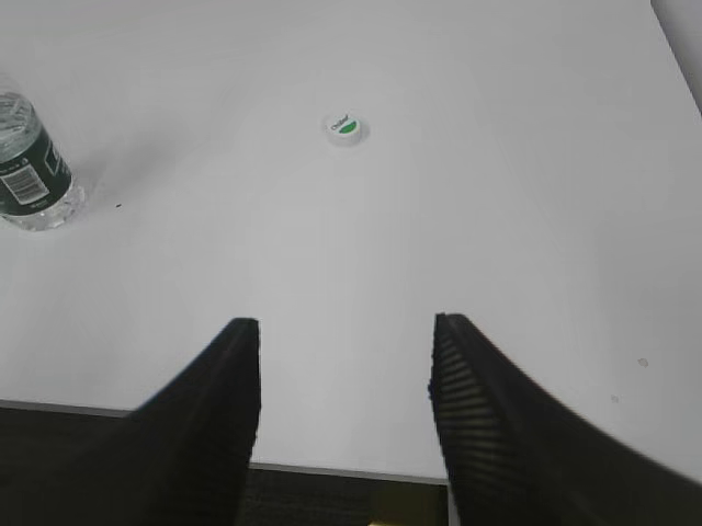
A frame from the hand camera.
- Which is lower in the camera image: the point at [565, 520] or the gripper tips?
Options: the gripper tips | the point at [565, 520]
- the point at [565, 520]
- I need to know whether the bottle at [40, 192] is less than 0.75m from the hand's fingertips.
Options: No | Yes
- Yes
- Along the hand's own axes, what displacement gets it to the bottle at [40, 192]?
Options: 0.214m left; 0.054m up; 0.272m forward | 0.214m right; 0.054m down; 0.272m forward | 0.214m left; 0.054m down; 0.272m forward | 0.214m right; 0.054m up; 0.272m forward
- 0.214m left; 0.054m down; 0.272m forward
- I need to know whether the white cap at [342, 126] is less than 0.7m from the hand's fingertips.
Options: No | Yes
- Yes
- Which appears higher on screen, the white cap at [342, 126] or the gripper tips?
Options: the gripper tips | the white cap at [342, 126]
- the white cap at [342, 126]
